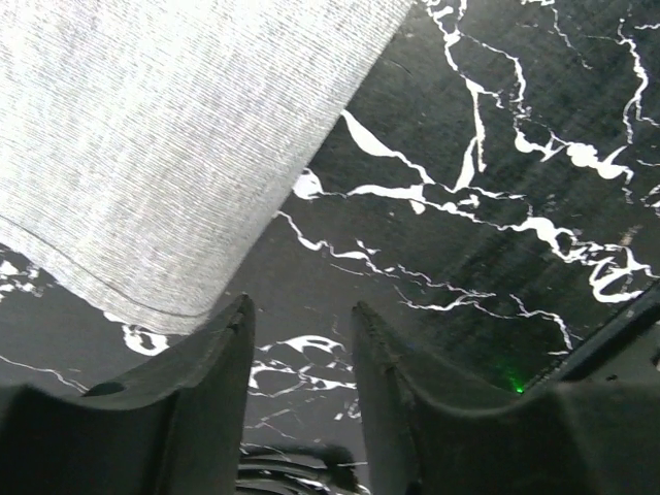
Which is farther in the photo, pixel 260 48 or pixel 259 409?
pixel 259 409

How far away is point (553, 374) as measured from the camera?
0.864 ft

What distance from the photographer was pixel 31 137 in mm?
140

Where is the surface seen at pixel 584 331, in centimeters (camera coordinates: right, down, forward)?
(13.5, 4.5, 24.2)

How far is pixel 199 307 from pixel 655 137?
0.641 ft

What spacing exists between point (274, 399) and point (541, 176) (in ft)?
0.551

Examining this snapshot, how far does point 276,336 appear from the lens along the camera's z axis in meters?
0.210

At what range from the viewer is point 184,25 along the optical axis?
12.9cm

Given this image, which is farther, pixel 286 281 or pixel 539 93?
pixel 286 281

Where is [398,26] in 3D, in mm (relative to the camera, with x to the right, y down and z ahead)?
(21, -67, 136)

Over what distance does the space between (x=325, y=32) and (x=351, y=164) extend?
48 millimetres

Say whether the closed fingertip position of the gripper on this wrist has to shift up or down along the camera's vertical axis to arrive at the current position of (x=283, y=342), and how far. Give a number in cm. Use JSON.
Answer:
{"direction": "down", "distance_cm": 2.7}

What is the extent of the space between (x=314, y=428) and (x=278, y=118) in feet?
0.608

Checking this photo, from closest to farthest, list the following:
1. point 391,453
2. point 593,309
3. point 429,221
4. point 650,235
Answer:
point 391,453
point 429,221
point 650,235
point 593,309

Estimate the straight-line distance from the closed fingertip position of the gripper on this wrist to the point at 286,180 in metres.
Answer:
0.046

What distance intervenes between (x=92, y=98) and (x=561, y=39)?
0.153m

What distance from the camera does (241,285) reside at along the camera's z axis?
0.189 metres

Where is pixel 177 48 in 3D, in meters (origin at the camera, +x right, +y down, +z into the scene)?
(-0.046, -0.060, 0.133)

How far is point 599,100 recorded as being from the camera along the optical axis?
165 millimetres

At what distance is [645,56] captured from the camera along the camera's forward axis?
0.158 metres

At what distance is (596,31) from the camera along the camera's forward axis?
15.0 centimetres

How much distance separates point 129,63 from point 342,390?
18.6 centimetres

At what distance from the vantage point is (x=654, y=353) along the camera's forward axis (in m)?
0.268

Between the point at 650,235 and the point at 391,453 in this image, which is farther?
the point at 650,235

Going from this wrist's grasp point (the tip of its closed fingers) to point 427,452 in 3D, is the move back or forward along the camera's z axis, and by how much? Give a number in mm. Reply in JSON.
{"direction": "back", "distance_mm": 95}

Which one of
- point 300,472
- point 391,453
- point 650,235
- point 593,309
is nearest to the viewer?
point 391,453

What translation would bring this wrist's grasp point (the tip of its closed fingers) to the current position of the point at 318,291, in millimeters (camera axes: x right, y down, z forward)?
(5, 0, 49)
